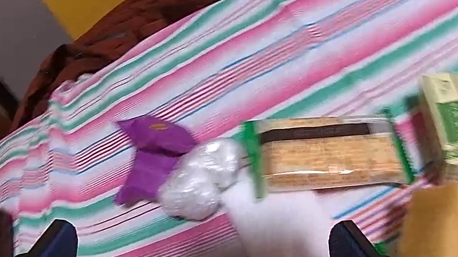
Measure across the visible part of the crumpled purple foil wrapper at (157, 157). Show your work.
Physical size: about 6.5 cm
Endpoints: (157, 118), (157, 198)
Size in the image = 198 - 118 = 80 px
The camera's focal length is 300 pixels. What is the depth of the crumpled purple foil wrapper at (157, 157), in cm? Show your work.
Depth = focal length * physical size / size in the image = 300 * 6.5 / 80 = 24.4 cm
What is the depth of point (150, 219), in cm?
24.7
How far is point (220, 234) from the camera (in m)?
0.213
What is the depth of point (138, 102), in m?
0.335
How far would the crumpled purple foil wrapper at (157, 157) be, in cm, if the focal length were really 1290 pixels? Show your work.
Depth = focal length * physical size / size in the image = 1290 * 6.5 / 80 = 104.8 cm
